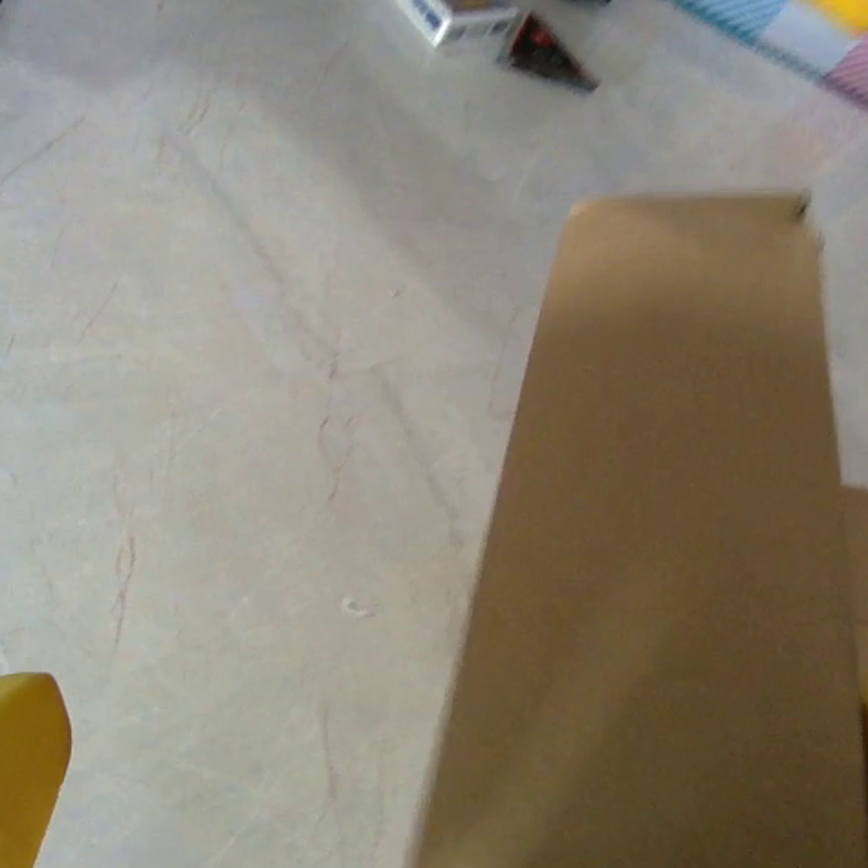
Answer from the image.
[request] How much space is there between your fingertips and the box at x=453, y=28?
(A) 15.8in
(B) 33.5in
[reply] (A)
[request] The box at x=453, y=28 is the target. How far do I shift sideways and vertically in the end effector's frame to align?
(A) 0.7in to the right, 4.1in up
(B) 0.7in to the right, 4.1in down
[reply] (A)
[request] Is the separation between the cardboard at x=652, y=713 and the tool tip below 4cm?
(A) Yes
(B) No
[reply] (A)
